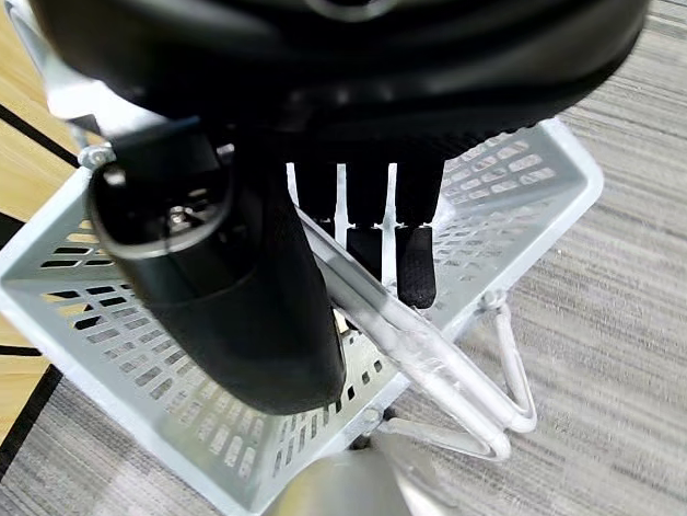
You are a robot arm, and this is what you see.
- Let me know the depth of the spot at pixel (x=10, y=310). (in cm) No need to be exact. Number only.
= 23
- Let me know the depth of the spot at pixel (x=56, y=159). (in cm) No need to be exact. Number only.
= 46
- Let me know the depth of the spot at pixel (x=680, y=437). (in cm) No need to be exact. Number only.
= 49
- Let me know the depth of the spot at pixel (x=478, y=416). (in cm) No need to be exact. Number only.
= 11
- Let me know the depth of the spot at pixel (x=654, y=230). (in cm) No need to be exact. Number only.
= 60
